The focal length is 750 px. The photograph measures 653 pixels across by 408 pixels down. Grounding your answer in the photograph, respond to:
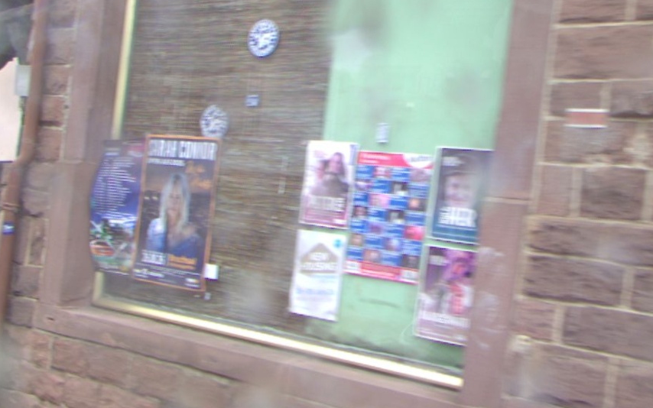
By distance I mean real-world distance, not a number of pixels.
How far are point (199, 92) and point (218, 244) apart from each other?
2.80ft

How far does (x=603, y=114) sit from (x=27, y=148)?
7913mm

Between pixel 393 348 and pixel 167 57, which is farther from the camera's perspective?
pixel 167 57

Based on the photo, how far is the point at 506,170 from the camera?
10.3ft

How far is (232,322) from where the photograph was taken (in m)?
4.30

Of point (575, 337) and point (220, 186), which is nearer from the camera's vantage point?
point (575, 337)

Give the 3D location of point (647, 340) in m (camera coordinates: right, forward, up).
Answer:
(1.18, 2.67, -0.48)

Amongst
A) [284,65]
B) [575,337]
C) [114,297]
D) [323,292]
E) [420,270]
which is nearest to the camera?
[575,337]

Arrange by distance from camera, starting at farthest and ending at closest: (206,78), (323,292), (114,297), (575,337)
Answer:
(114,297), (206,78), (323,292), (575,337)

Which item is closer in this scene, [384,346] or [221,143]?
[384,346]

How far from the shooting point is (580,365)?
2796 mm

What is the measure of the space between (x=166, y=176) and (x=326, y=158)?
113 centimetres

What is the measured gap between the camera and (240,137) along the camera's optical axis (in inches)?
168

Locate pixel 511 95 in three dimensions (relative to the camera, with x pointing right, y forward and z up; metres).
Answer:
(0.78, 3.15, 0.44)

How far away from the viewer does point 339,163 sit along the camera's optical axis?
3.84 m

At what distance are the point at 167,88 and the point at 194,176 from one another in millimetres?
577

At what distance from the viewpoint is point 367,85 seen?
3.84 m

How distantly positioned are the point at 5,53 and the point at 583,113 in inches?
212

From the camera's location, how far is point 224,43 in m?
4.39

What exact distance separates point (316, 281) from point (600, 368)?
156cm

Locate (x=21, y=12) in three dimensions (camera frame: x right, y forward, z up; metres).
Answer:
(-2.53, 6.69, 1.53)

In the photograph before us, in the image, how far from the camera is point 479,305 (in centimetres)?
311

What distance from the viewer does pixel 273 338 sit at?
12.8 feet
